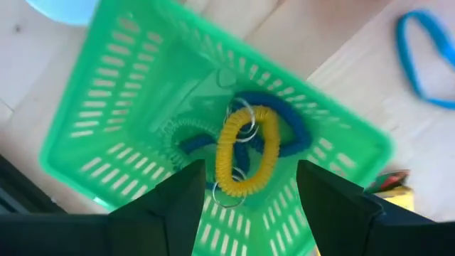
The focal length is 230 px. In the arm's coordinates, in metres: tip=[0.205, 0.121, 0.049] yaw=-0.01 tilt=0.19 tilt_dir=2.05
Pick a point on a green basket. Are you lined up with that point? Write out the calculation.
Green basket: at (146, 98)
Going straight down, the gripper lands at: (251, 145)
Gap right in the image ~ -0.076 m
Gap up in the image ~ 0.032 m
Image right, in the arm's axes = (cos(yaw), sin(yaw)) = (cos(-0.01), sin(-0.01)) = (1.000, -0.010)
Image up, in the arm's axes = (-sin(yaw), cos(yaw)) = (0.010, 1.000)
Move = gap right * image right + gap up * image up = -0.076 * (1.000, -0.010) + 0.032 * (0.010, 1.000) = (-0.076, 0.033) m
Goal = tip + move = (0.205, 0.121) + (-0.076, 0.033) = (0.129, 0.154) m
Length of the move = sqrt((-0.076)**2 + 0.033**2) = 0.083 m
Lined up (within 0.02 m)? 0.083 >= 0.02, so no
